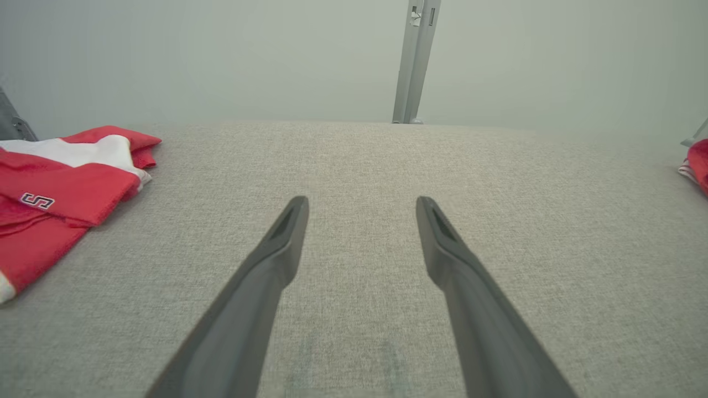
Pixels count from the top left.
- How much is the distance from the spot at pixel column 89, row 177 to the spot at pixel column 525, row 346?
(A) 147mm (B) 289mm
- (B)
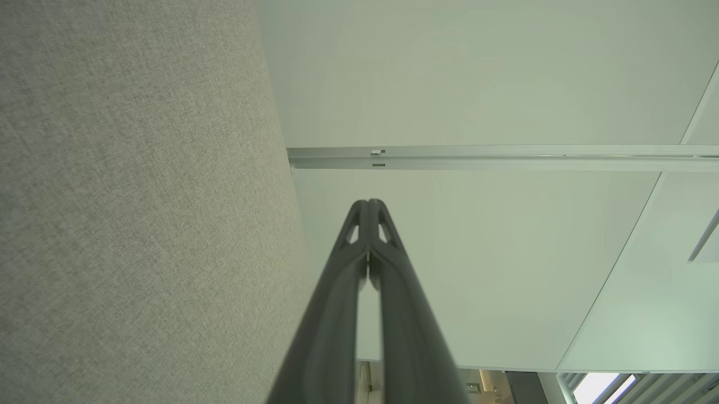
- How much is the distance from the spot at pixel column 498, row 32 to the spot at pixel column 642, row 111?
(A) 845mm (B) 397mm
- (B)
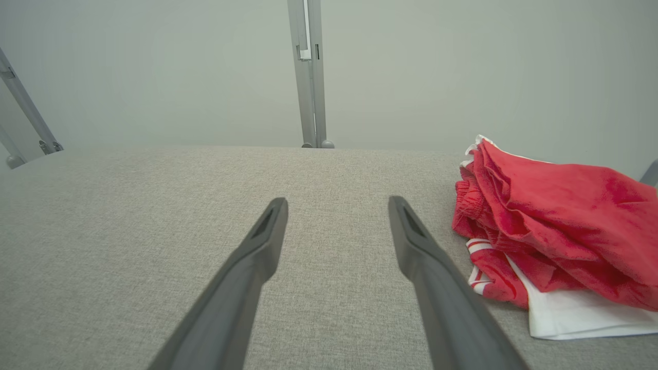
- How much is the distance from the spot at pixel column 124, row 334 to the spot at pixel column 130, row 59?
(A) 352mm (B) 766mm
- (B)
